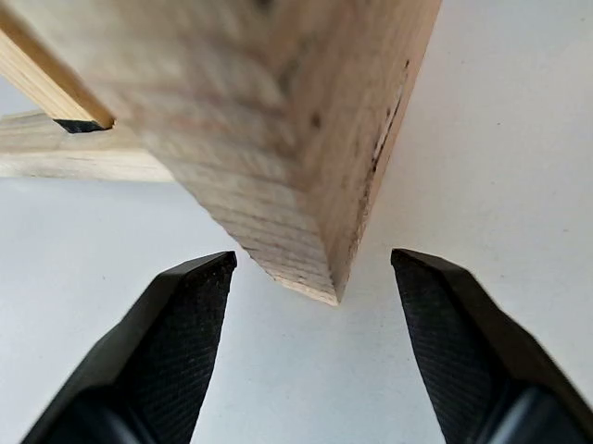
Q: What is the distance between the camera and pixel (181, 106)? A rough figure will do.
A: 4 centimeters.
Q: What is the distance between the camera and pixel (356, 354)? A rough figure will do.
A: 10 centimeters.
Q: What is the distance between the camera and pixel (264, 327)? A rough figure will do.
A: 10 centimeters.
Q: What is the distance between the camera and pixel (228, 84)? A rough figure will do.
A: 4 centimeters.
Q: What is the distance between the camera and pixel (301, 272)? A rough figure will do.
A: 9 centimeters.
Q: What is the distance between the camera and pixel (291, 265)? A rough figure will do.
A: 9 centimeters.
